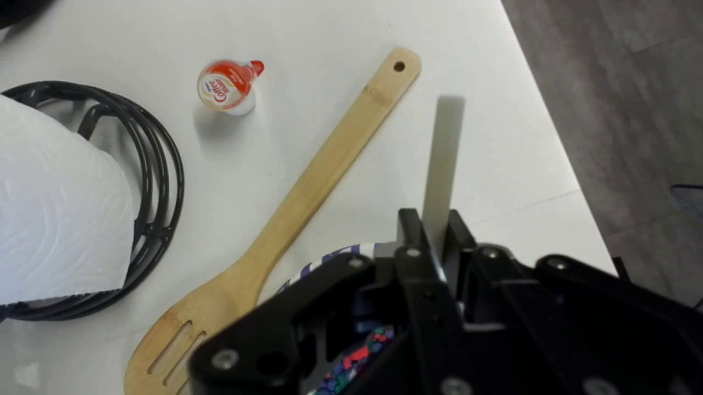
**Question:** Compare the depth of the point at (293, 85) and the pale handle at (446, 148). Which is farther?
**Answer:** The point at (293, 85) is further away.

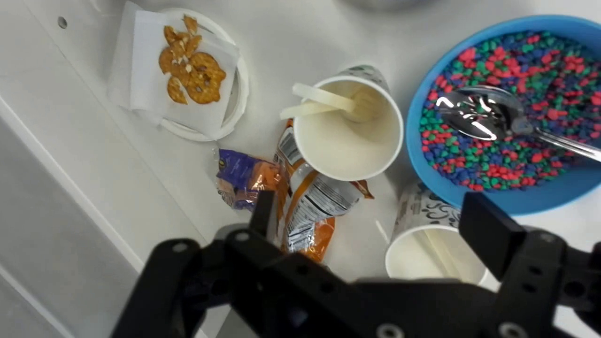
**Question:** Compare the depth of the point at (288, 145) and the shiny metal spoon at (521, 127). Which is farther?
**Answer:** The point at (288, 145) is further away.

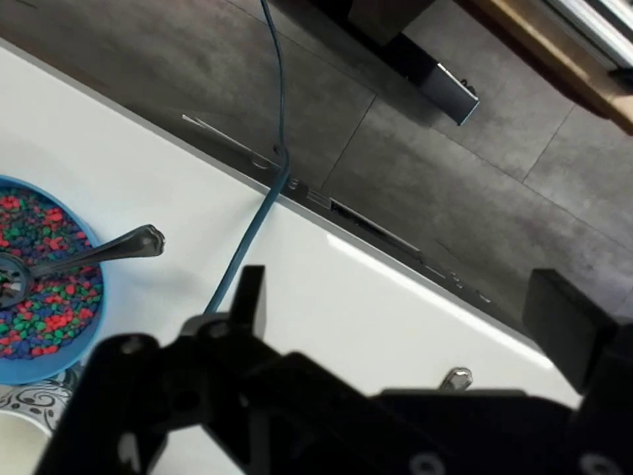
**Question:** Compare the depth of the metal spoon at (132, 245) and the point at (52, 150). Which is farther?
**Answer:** The point at (52, 150) is further away.

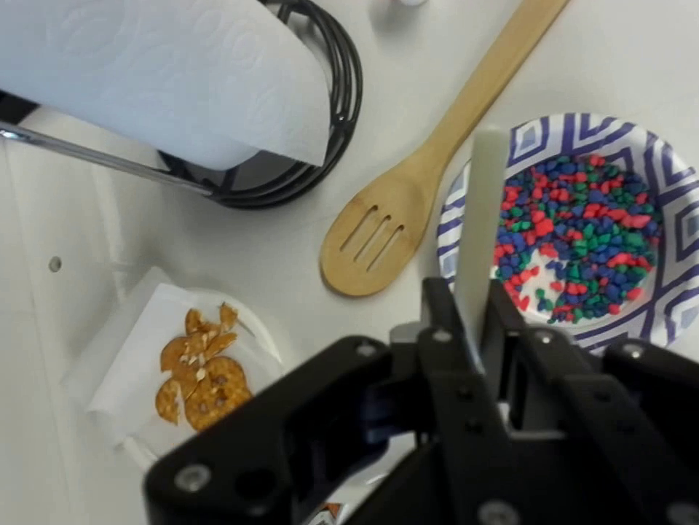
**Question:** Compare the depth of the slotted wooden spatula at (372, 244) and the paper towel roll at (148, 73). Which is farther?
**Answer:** The slotted wooden spatula is further away.

